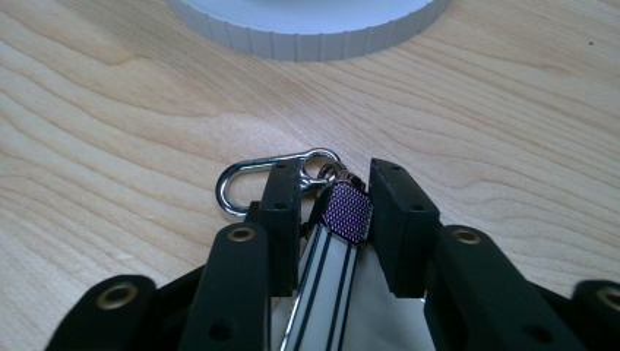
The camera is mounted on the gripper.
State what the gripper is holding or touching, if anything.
The gripper's jaws are around the purple patterned end of a pale, dark-striped item with a metal clip, and appear to be gripping it.
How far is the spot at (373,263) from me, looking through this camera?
10.9 cm
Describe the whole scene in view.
A black two-jawed gripper reaches in from the bottom of the picture over a light wood-grain surface. Between its jaws is a pale, dark-striped item with a purple patterned end and a shiny silver metal clip attached. Part of a round, whitish object with a ridged edge is visible at the top.
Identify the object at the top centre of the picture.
It is a round, whitish object with a ridged edge, possibly a lid, only partly in view.
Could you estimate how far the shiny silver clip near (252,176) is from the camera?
12.2 cm
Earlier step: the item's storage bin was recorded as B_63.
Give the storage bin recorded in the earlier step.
Bin B_63
